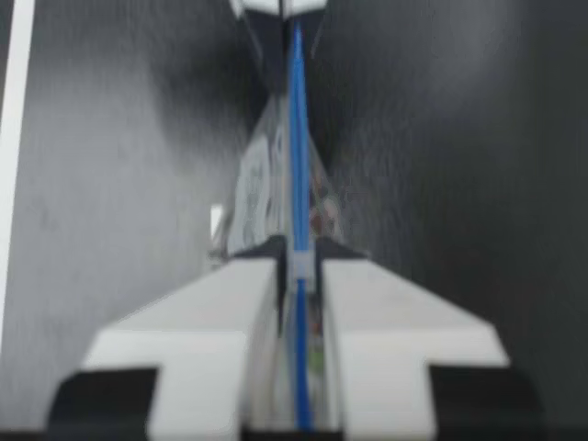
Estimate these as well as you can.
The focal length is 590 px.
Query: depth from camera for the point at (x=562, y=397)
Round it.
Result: 29 centimeters.
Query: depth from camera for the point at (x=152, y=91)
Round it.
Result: 30 centimeters.
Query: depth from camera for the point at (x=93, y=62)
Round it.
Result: 30 centimeters.
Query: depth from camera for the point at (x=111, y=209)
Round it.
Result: 29 centimeters.
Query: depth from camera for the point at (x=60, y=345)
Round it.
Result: 28 centimeters.
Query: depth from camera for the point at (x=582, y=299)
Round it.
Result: 30 centimeters.
